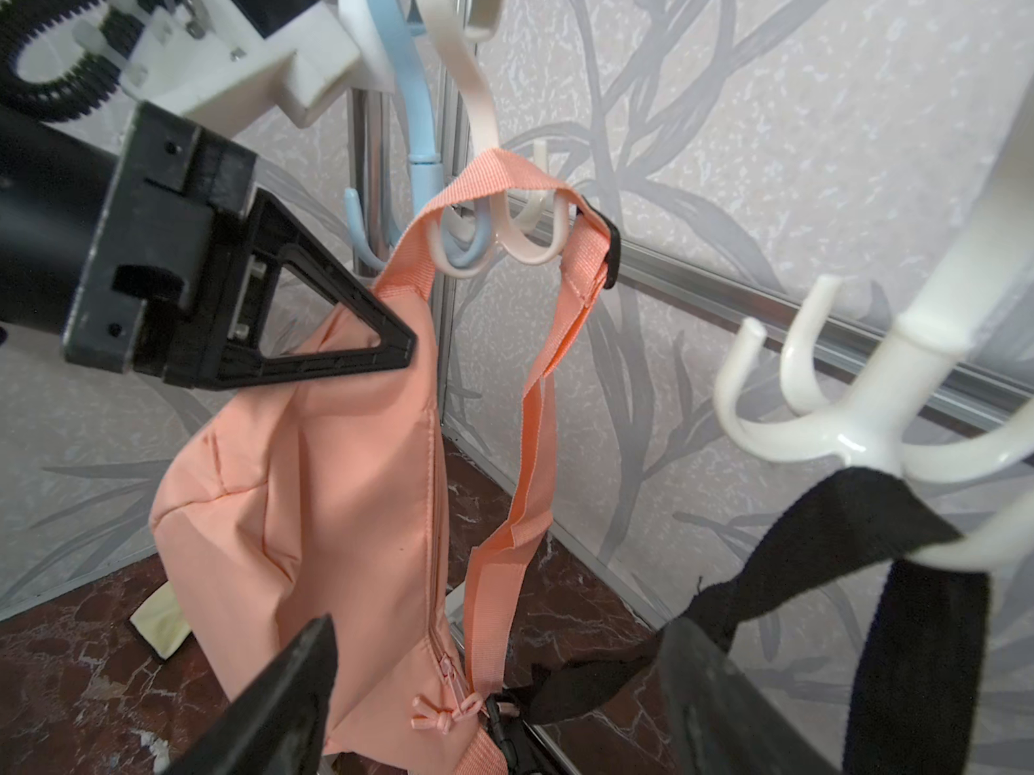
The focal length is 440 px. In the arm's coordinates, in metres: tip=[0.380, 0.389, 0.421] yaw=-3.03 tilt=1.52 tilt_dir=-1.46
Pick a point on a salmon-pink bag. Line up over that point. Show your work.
Salmon-pink bag: pixel (316, 479)
Going straight down, the gripper lands: below the image
Offset right in the image ≈ -0.082 m
Offset up in the image ≈ 0.107 m
Image right, in the arm's axes = (cos(yaw), sin(yaw)) = (cos(-3.03), sin(-3.03)) = (-0.994, -0.111)
Image up, in the arm's axes = (-sin(yaw), cos(yaw)) = (0.111, -0.994)
Move = offset right × image right + offset up × image up = -0.082 × (-0.994, -0.111) + 0.107 × (0.111, -0.994) = (0.093, -0.097) m
Goal = tip + move = (0.380, 0.389) + (0.093, -0.097) = (0.473, 0.292) m
Length of the move = √(0.093² + (-0.097)²) = 0.134 m
Lined up before the move (within 0.02 m)? 0.134 ≥ 0.02, so no
